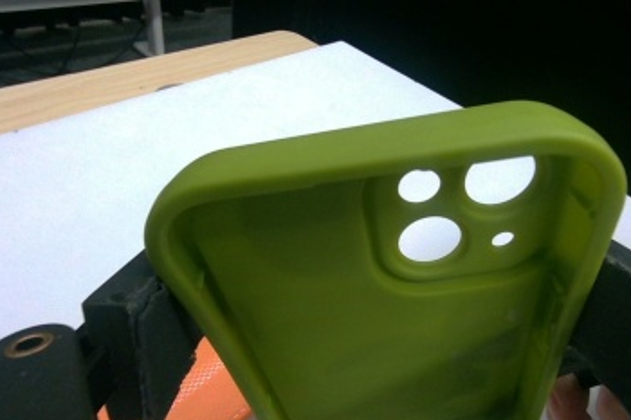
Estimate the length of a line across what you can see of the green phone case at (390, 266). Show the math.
Physical span ≈ 8.0 cm
Opposite edges: (154, 266), (599, 266)
Apparent span = 599 - 154 = 445 px
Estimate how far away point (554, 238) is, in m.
0.078
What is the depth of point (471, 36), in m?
0.815
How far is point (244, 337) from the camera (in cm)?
8.5
